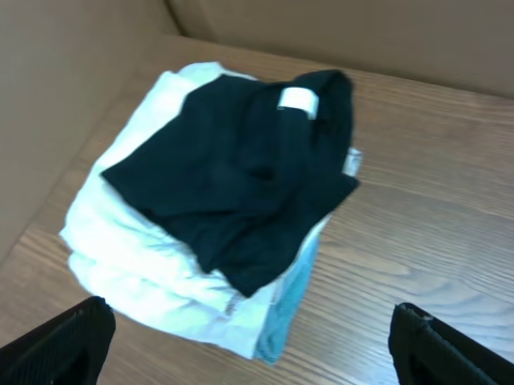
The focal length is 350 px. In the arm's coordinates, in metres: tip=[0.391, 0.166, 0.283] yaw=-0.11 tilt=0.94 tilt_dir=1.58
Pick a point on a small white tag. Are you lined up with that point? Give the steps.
Small white tag: at (299, 97)
Spot straight below the gripper: (294, 358)
Offset right in the image ≈ 0.021 m
Offset up in the image ≈ 0.204 m
Image right, in the arm's axes = (cos(yaw), sin(yaw)) = (cos(-0.11), sin(-0.11)) = (0.994, -0.110)
Image up, in the arm's axes = (-sin(yaw), cos(yaw)) = (0.110, 0.994)
Move = offset right · image right + offset up · image up = 0.021 · (0.994, -0.110) + 0.204 · (0.110, 0.994) = (0.043, 0.200) m
Target = tip + move = (0.391, 0.166) + (0.043, 0.200) = (0.434, 0.366) m
Distance to move = √(0.043² + 0.200²) = 0.205 m
Lined up (within 0.02 m)? 0.205 ≥ 0.02, so no
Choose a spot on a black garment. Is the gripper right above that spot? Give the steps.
Black garment: at (232, 178)
Spot straight below the gripper: (294, 358)
Offset right in the image ≈ -0.033 m
Offset up in the image ≈ 0.117 m
Image right, in the arm's axes = (cos(yaw), sin(yaw)) = (cos(-0.11), sin(-0.11)) = (0.994, -0.110)
Image up, in the arm's axes = (-sin(yaw), cos(yaw)) = (0.110, 0.994)
Move = offset right · image right + offset up · image up = -0.033 · (0.994, -0.110) + 0.117 · (0.110, 0.994) = (-0.020, 0.120) m
Target = tip + move = (0.391, 0.166) + (-0.020, 0.120) = (0.371, 0.286) m
Distance to move = √((-0.020)² + 0.120²) = 0.122 m
Lined up (within 0.02 m)? 0.122 ≥ 0.02, so no
